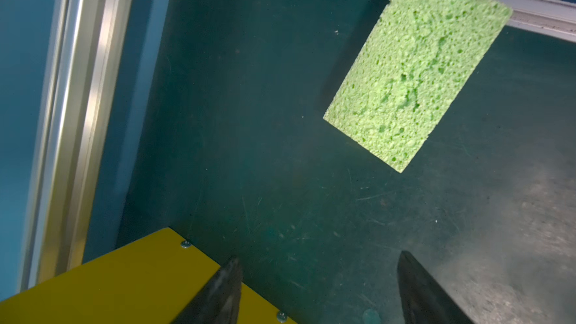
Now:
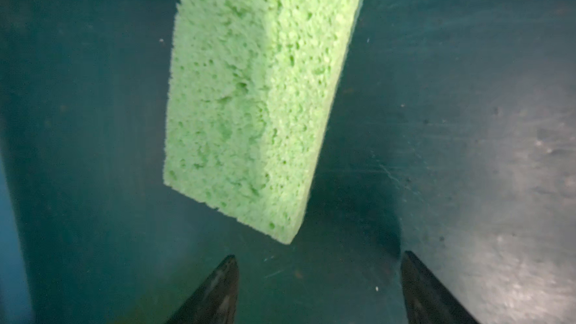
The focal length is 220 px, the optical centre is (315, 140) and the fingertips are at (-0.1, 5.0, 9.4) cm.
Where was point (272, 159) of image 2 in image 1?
[410, 120]
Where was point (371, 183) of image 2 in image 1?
[453, 154]
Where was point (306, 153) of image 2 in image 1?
[433, 121]
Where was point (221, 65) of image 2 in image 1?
[395, 61]
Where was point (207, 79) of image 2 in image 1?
[383, 66]
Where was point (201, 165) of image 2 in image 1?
[357, 113]
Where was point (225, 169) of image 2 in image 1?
[374, 119]
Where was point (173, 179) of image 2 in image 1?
[332, 117]
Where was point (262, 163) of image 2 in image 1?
[402, 121]
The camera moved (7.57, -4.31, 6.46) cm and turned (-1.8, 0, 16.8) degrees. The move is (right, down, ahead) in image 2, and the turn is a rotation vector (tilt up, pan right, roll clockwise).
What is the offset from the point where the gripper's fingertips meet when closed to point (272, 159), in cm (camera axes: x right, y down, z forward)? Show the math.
In image 1: (410, 120)
Lens distortion: small
Without the rotation = (410, 120) rotated by (1.8, 0, -16.8) degrees = (400, 86)
Parallax in x = 400 - 272 = 128 px
Pixels from centre = 400 - 315 = 85 px
Depth = (focal length · move right - pixels from centre · move ahead) / parallax = (220 · 7.57 - 85 · 6.46) / 128 = (1665.4 - 549.1) / 128 = 1116.3 / 128 = 8.7 cm
Right of the camera = (x - centre x) · depth / focal length = (272 - 315) · 8.7 / 220 = -1.7 cm
Down from the camera = (y - centre y) · depth / focal length = (159 - 140) · 8.7 / 220 = 0.8 cm
From the fingertips = (right, down, depth) - fingertips = (-1.7, 0.8, 8.7) - (-0.1, 5.0, 9.4) = (-1.6, -4.2, -0.7) cm
Between the fingers? no
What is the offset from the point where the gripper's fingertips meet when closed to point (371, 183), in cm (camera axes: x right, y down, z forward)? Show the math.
In image 1: (453, 154)
Lens distortion: small
Without the rotation = (453, 154) rotated by (1.8, 0, -16.8) degrees = (450, 107)
Parallax in x = 450 - 371 = 79 px
Pixels from centre = 450 - 315 = 135 px
Depth = (focal length · move right - pixels from centre · move ahead) / parallax = (220 · 7.57 - 135 · 6.46) / 79 = (1665.4 - 872.1) / 79 = 793.3 / 79 = 10.0 cm
Right of the camera = (x - centre x) · depth / focal length = (371 - 315) · 10.0 / 220 = 2.5 cm
Down from the camera = (y - centre y) · depth / focal length = (183 - 140) · 10.0 / 220 = 2.0 cm
From the fingertips = (right, down, depth) - fingertips = (2.5, 2.0, 10.0) - (-0.1, 5.0, 9.4) = (2.6, -3.0, 0.6) cm
Between the fingers? no
